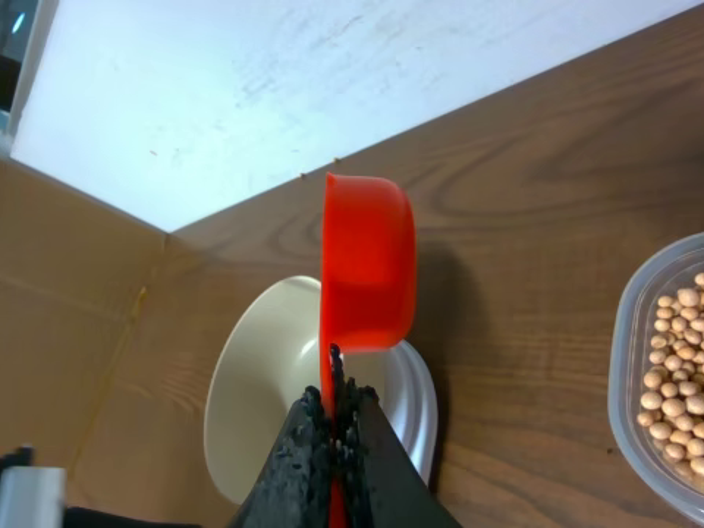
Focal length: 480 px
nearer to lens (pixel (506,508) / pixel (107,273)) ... pixel (506,508)
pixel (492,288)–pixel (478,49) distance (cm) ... 20.7
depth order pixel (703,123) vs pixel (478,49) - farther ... pixel (478,49)
